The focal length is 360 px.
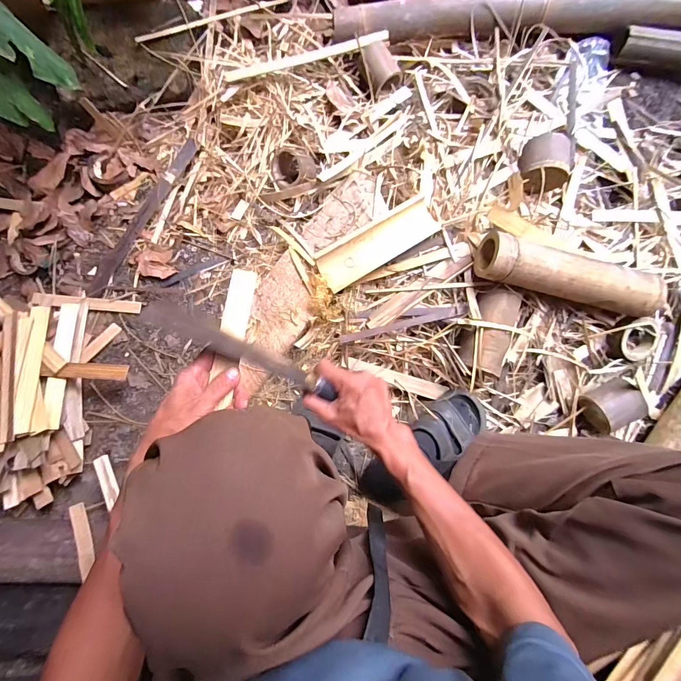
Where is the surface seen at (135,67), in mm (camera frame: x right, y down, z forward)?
(-411, -548, 712)

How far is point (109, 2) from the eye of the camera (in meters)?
0.703

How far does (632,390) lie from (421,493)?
491 millimetres

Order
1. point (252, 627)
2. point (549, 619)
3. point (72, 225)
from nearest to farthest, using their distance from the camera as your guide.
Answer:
point (252, 627), point (549, 619), point (72, 225)

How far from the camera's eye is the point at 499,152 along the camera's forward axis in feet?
2.338

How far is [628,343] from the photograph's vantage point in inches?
28.11

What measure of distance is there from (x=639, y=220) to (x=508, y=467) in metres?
0.571

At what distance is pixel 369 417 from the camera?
439mm

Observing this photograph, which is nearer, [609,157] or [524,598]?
[524,598]

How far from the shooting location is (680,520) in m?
0.313

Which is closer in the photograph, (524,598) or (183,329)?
(524,598)

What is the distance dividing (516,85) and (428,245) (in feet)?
1.298

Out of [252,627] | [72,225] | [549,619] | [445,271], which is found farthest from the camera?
[72,225]

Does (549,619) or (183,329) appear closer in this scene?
(549,619)

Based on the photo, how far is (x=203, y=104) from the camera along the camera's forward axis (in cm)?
74.4

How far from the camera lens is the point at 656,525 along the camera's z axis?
0.323 metres

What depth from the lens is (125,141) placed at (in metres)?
0.749

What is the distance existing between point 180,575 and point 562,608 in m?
0.408

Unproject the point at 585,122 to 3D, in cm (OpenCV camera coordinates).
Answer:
(50.1, -44.6, 72.4)

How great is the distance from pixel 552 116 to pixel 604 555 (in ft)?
2.559

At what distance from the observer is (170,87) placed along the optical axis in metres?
0.722

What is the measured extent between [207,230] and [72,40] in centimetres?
41.1

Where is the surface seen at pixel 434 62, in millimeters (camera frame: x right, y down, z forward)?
(202, -595, 757)
